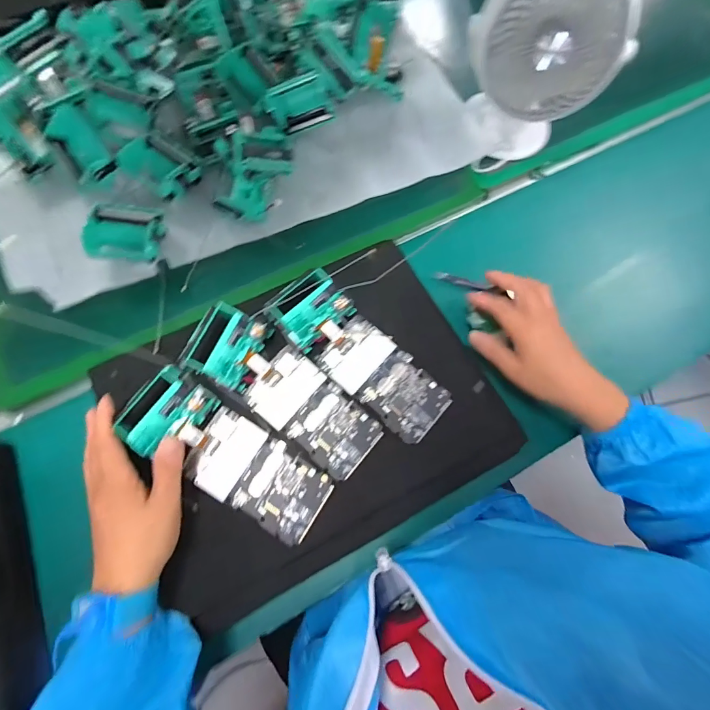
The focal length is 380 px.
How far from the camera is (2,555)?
0.325 metres

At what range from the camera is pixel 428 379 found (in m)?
0.377

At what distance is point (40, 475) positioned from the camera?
0.383 meters

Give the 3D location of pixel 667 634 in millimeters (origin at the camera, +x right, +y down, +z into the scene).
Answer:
(156, 139, 184)

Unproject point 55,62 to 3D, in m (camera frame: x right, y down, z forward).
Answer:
(-0.366, -0.358, 0.467)

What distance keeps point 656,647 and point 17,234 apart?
0.647m

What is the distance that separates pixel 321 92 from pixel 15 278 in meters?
0.410

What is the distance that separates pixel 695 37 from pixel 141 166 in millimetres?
941

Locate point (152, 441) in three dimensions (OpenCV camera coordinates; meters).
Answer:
(-0.172, 0.074, 0.321)

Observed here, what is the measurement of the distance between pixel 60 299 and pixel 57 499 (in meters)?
0.211

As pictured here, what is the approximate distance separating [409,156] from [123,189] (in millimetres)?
352

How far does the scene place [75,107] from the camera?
1.387ft

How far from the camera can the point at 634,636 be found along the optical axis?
0.619 ft

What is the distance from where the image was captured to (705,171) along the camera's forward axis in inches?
23.96

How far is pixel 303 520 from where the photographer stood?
33.3cm

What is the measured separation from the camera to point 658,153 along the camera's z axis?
0.655 metres

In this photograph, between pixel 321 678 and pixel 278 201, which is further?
pixel 278 201

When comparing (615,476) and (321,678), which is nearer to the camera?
(321,678)

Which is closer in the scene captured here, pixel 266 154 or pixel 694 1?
pixel 266 154

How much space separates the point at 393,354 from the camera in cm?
38.4

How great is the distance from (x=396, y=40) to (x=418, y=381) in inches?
21.80

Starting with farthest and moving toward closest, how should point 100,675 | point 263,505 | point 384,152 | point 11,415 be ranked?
point 384,152 → point 11,415 → point 263,505 → point 100,675

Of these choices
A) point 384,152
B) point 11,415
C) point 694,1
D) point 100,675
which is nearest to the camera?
point 100,675
